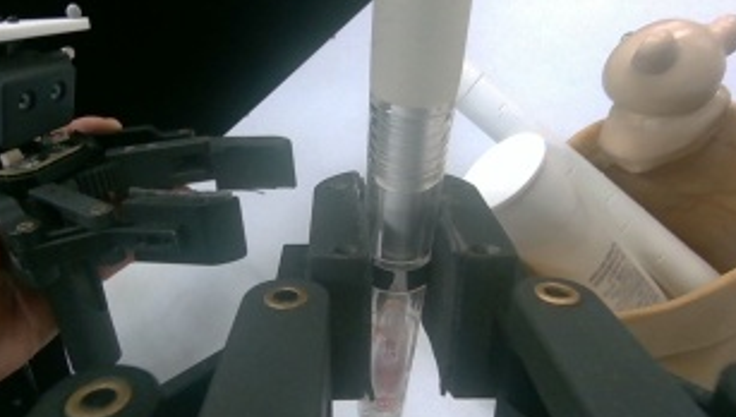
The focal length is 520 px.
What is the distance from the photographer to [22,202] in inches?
7.50

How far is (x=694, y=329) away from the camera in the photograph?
11.5 centimetres

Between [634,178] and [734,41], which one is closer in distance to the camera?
[734,41]

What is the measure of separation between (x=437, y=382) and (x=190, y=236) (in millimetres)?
115

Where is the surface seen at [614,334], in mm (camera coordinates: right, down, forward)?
(29, 15, 62)

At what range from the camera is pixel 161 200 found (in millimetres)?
170

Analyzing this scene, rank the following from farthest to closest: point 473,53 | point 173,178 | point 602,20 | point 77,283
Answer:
point 473,53, point 602,20, point 173,178, point 77,283

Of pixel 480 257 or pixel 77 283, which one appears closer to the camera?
pixel 480 257

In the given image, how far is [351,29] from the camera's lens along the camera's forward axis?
0.533m

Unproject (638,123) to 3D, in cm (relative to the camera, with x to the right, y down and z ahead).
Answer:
(7.2, -2.3, 14.1)

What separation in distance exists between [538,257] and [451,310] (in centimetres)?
6.7

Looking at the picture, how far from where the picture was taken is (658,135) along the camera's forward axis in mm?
140

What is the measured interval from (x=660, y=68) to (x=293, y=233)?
24.3cm

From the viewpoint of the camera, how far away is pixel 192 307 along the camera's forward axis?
1.090 feet

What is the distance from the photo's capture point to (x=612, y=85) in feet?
0.458

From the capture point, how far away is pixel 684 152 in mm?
142

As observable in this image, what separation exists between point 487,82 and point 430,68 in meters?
0.082

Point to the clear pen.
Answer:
(411, 159)
